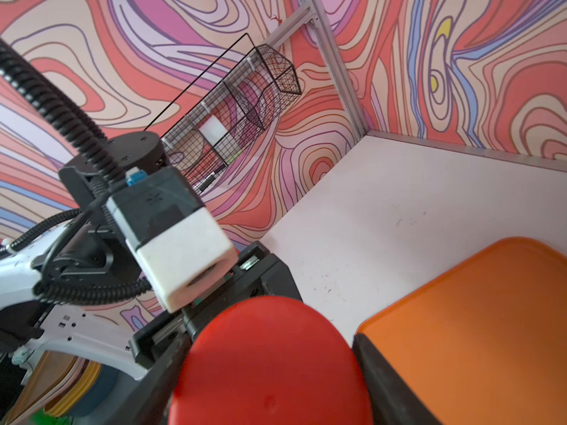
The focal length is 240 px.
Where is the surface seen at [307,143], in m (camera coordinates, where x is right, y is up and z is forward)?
(0.079, 0.216, 0.800)

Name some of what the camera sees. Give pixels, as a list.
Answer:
- ribbed black hose (39, 97)

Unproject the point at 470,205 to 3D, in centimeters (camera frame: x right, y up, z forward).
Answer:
(35.4, 1.2, 46.7)

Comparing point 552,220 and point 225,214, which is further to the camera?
point 225,214

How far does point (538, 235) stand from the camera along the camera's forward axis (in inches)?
15.00

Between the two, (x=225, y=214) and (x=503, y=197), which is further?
(x=225, y=214)

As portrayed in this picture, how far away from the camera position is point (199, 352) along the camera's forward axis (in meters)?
0.08

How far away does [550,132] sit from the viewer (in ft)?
1.43

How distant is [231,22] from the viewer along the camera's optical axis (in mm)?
589

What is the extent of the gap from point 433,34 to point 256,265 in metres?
0.57

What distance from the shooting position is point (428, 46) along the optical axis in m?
0.50

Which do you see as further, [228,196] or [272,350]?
[228,196]

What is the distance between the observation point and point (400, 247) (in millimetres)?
490

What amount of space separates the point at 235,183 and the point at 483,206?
23.78 inches

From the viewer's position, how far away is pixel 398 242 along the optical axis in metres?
0.50

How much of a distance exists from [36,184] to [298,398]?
765 mm

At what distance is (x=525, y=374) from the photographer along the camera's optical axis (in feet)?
0.98

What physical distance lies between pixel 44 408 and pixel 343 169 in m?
1.04
